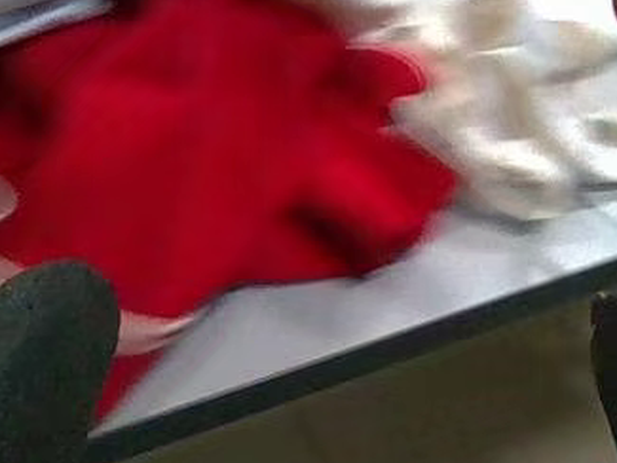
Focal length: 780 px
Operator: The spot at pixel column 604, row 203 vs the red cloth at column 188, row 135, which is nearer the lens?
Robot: the red cloth at column 188, row 135
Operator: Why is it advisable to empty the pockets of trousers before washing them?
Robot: Items left in the pockets may be ruined or may damage the washing machine.
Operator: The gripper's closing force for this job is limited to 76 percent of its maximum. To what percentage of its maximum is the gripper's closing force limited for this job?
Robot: The closing force is limited to 76 percent of its maximum.
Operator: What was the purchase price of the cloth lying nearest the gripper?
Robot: Cannot be determined from the photo.
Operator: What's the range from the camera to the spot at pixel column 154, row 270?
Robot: about 24cm
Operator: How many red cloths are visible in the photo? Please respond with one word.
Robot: One
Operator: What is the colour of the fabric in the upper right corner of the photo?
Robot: The fabric in the upper right corner is cream.
